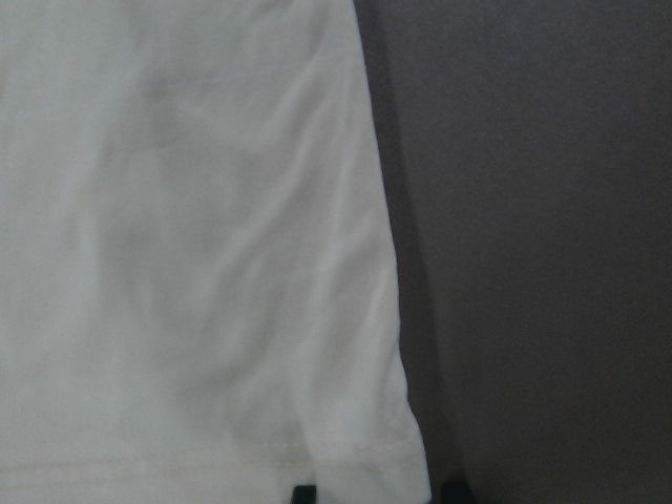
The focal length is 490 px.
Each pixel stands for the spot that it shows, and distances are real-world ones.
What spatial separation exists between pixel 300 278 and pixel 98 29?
107mm

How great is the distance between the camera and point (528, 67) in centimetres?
13.7

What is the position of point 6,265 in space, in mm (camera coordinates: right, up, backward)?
(-117, -5, -171)

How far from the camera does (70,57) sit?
0.16m

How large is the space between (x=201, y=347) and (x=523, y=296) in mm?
101

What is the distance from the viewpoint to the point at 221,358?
0.517ft

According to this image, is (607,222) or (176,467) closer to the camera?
(607,222)

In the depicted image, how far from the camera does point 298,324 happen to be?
15.2cm

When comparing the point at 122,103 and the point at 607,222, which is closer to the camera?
the point at 607,222

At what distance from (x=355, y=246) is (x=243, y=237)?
36mm

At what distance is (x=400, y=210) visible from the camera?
0.476ft

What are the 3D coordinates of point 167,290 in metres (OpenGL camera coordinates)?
(-0.056, -0.013, -0.160)

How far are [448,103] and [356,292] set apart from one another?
6.2 centimetres

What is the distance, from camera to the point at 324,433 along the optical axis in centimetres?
15.1

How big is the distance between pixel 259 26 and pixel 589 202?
110 millimetres

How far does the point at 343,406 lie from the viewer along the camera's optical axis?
149 mm

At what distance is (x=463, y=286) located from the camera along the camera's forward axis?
143 mm

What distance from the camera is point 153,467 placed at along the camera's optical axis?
0.16 metres

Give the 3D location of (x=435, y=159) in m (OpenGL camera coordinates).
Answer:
(0.029, 0.027, -0.143)

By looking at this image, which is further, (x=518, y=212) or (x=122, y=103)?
(x=122, y=103)

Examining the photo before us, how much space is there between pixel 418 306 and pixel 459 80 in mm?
67
